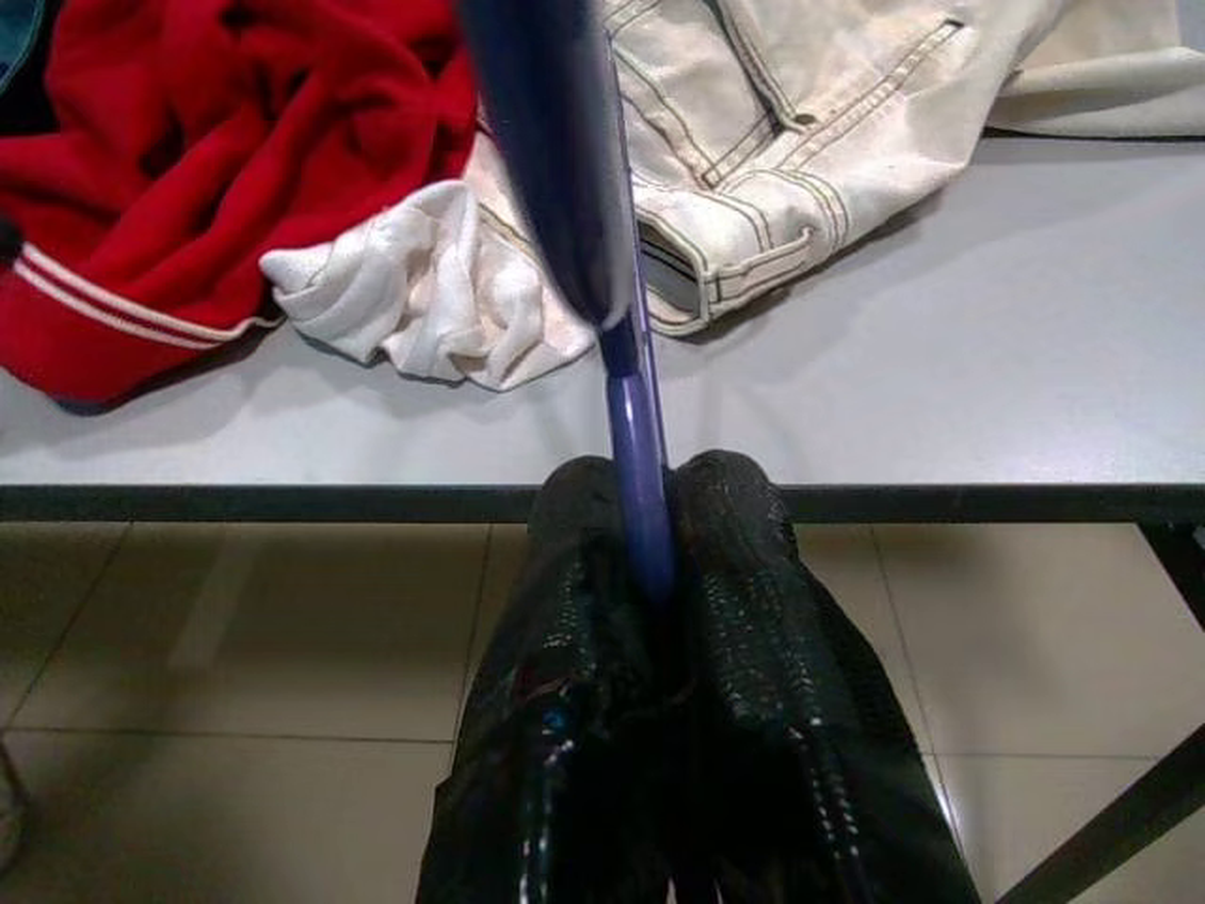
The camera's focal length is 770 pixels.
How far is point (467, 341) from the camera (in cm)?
24.5
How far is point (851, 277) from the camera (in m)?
0.287
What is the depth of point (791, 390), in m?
0.249
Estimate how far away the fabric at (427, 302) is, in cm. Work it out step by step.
Real span ≈ 5.9 cm
Edges: (388, 209), (460, 381)
Span in pixels = √((460 - 388)² + (381 - 209)²) = 186 px
Distance from the camera = focal length · real span / span in pixels = 770 · 5.9 / 186 = 24.4 cm
